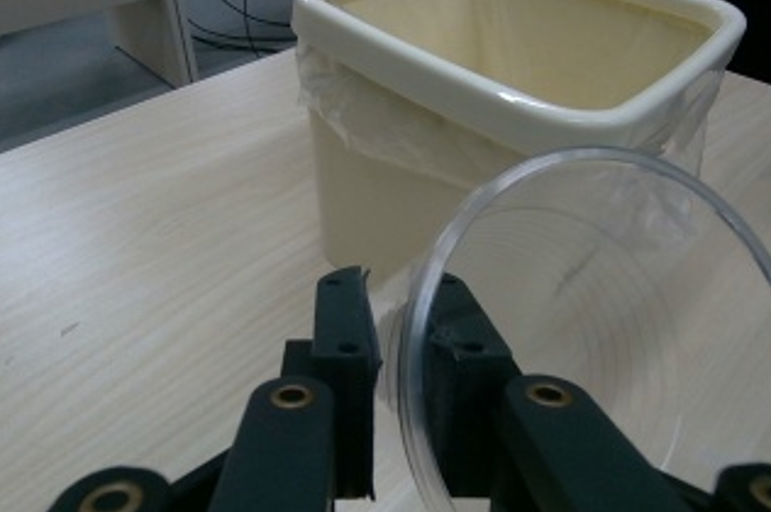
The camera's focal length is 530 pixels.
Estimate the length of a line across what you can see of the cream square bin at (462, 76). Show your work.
Physical size ≈ 17.9 cm
Edges: (313, 131), (701, 131)
Size in the image = 701 − 313 = 388 px
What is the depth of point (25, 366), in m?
0.28
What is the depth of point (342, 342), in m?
0.08
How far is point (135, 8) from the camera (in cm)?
179.2
